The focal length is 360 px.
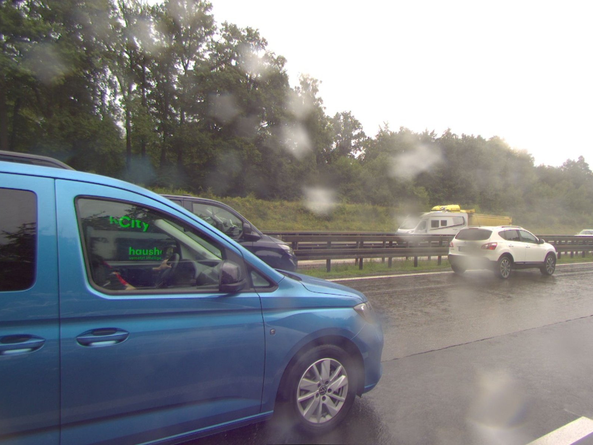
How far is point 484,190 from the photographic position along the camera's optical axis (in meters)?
78.1

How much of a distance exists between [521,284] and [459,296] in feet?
7.64

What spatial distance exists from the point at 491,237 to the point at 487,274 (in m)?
1.10

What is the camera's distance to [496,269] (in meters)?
10.9

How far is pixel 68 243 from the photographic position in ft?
6.49

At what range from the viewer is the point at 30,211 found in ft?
6.49

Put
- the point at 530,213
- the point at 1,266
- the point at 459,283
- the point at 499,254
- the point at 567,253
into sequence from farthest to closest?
the point at 530,213 → the point at 567,253 → the point at 459,283 → the point at 499,254 → the point at 1,266

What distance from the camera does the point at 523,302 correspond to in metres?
11.5

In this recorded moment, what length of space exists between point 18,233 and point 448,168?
258 feet

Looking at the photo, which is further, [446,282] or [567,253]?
[567,253]

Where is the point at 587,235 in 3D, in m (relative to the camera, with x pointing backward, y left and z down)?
(-20.25, -16.56, 0.72)

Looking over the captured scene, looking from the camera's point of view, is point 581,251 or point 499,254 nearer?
point 499,254

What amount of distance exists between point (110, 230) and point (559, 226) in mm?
93957

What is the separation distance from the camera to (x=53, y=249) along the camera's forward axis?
195cm

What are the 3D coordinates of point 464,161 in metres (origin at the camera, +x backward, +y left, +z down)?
(-73.12, -34.14, -11.87)

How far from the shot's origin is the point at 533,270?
39.8 feet

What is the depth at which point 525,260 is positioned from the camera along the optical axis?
11.5 metres

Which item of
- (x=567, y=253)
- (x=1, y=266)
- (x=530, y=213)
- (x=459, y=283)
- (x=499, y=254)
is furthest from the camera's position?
(x=530, y=213)

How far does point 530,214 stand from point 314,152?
155 feet

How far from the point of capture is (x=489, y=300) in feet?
35.2

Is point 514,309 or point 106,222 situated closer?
point 106,222

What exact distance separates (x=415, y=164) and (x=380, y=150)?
37.2ft

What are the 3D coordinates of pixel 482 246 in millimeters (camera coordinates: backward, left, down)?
(-10784, -5606, 681)
